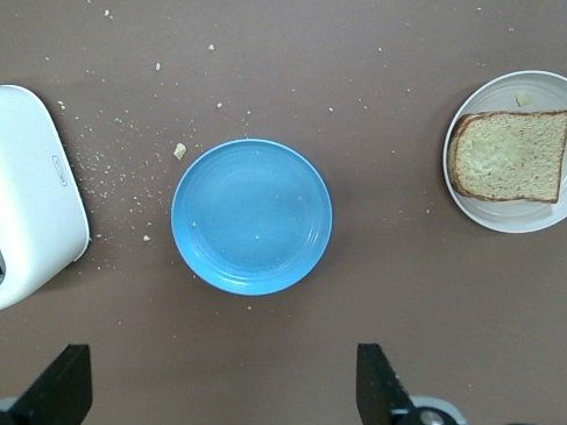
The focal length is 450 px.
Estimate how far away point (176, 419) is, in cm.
62.6
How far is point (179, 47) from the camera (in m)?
0.54
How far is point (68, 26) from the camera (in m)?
0.54
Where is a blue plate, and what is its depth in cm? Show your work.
Pixel: (252, 202)
Edge pixels: (171, 216), (331, 216)
Size in the image = 331 - 171 = 160 px
Real size ≈ 19.7 cm
Depth = focal length * real size / size in the image = 450 * 19.7 / 160 = 55.4 cm
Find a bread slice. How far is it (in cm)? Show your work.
Pixel: (504, 155)
Edge pixels: (449, 152), (563, 157)
Size in the image = sqrt((563 - 449)^2 + (157 - 152)^2) = 114 px
Real size ≈ 13.7 cm
Depth = focal length * real size / size in the image = 450 * 13.7 / 114 = 54.1 cm
